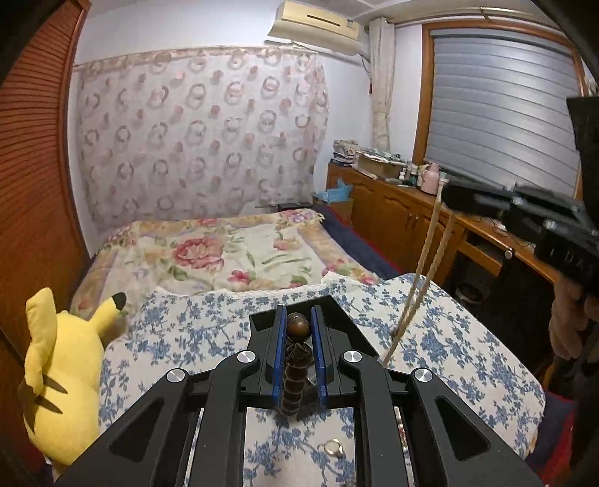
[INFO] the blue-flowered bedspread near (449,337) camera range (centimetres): 34
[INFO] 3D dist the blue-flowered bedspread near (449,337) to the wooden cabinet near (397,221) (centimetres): 138
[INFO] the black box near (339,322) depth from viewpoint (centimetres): 33
